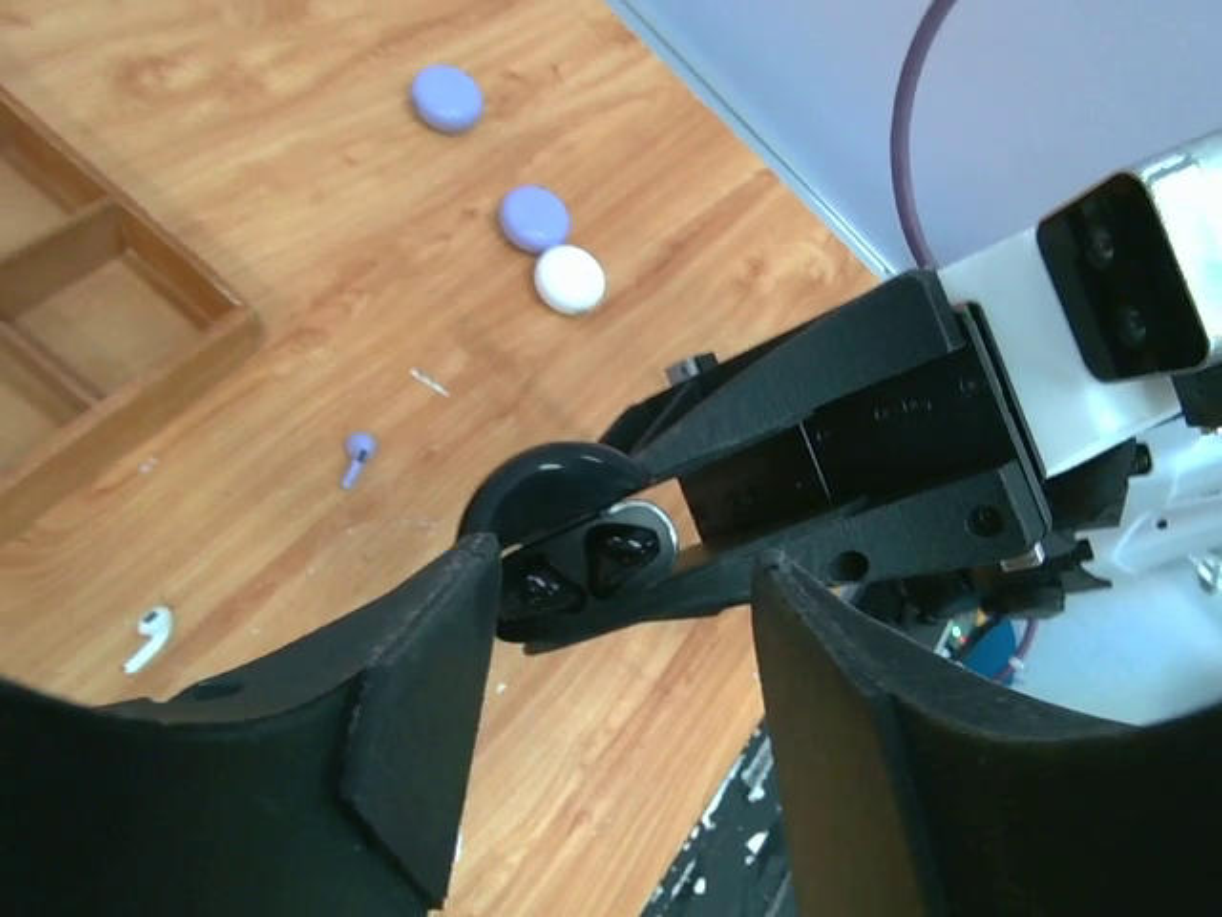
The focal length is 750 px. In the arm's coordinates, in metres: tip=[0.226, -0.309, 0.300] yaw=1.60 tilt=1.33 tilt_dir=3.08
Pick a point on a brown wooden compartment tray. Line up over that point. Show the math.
Brown wooden compartment tray: at (121, 329)
Going straight down, the gripper lands at: (592, 578)
Gap right in the image ≈ -0.187 m
Gap up in the image ≈ 0.180 m
Image right, in the arm's axes = (cos(yaw), sin(yaw)) = (cos(1.60), sin(1.60)) = (-0.029, 1.000)
Image up, in the arm's axes = (-sin(yaw), cos(yaw)) = (-1.000, -0.029)
Move = gap right × image right + gap up × image up = -0.187 × (-0.029, 1.000) + 0.180 × (-1.000, -0.029) = (-0.175, -0.192) m
Goal = tip + move = (0.226, -0.309) + (-0.175, -0.192) = (0.051, -0.501) m
Length of the move = √((-0.175)² + (-0.192)²) = 0.260 m
Lined up before the move (within 0.02 m)? 0.260 ≥ 0.02, so no
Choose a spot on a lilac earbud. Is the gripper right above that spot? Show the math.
Lilac earbud: at (358, 447)
Going straight down, the gripper lands at: (592, 578)
Gap right in the image ≈ -0.057 m
Gap up in the image ≈ 0.136 m
Image right, in the arm's axes = (cos(yaw), sin(yaw)) = (cos(1.60), sin(1.60)) = (-0.029, 1.000)
Image up, in the arm's axes = (-sin(yaw), cos(yaw)) = (-1.000, -0.029)
Move = gap right × image right + gap up × image up = -0.057 × (-0.029, 1.000) + 0.136 × (-1.000, -0.029) = (-0.134, -0.061) m
Goal = tip + move = (0.226, -0.309) + (-0.134, -0.061) = (0.092, -0.370) m
Length of the move = √((-0.134)² + (-0.061)²) = 0.147 m
Lined up (within 0.02 m)? 0.147 ≥ 0.02, so no
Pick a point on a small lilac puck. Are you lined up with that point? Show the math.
Small lilac puck: at (531, 211)
Going straight down, the gripper lands at: (592, 578)
Gap right in the image ≈ 0.024 m (measured parallel to the ground, though from here the point appears left of the landing spot)
Gap up in the image ≈ 0.326 m
Image right, in the arm's axes = (cos(yaw), sin(yaw)) = (cos(1.60), sin(1.60)) = (-0.029, 1.000)
Image up, in the arm's axes = (-sin(yaw), cos(yaw)) = (-1.000, -0.029)
Move = gap right × image right + gap up × image up = 0.024 × (-0.029, 1.000) + 0.326 × (-1.000, -0.029) = (-0.327, 0.015) m
Goal = tip + move = (0.226, -0.309) + (-0.327, 0.015) = (-0.101, -0.294) m
Length of the move = √((-0.327)² + 0.015²) = 0.327 m
Lined up (within 0.02 m)? 0.327 ≥ 0.02, so no
